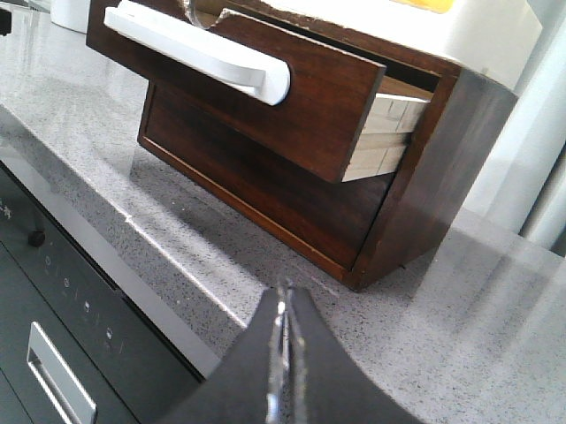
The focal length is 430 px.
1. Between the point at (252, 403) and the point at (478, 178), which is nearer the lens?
the point at (252, 403)
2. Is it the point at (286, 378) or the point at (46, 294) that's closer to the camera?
the point at (286, 378)
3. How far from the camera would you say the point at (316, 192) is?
15.6 inches
